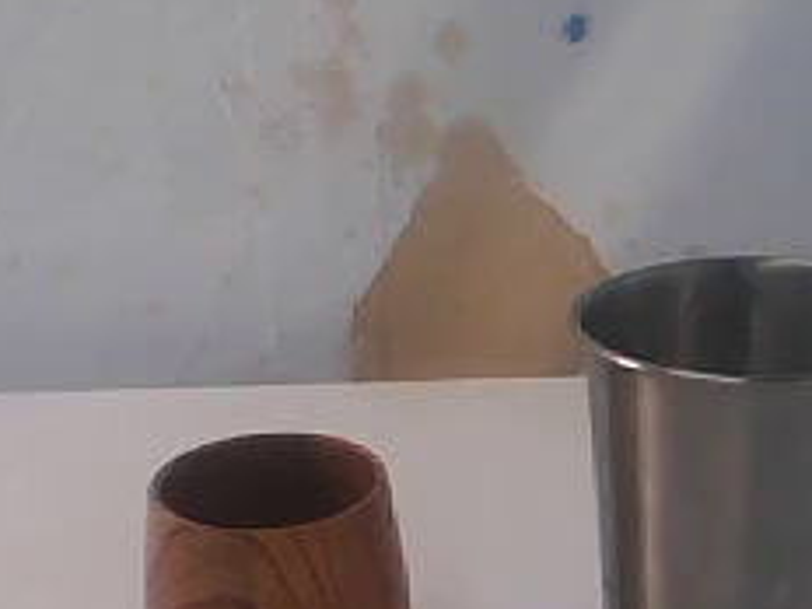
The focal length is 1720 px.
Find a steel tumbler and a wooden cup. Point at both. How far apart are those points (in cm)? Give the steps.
Steel tumbler: at (754, 526), depth ≈ 39.8 cm
Wooden cup: at (281, 596), depth ≈ 43.0 cm
Gap in the image plane ≈ 10.8 cm
Depth gap = 43.0 - 39.8 = 3.2 cm
Total distance = sqrt(gap in the image plane^2 + depth gap^2) = sqrt(10.8^2 + 3.2^2) = 11.3 cm
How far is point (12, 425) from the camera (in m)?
0.716
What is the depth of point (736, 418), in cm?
38.2
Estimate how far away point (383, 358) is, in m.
0.761
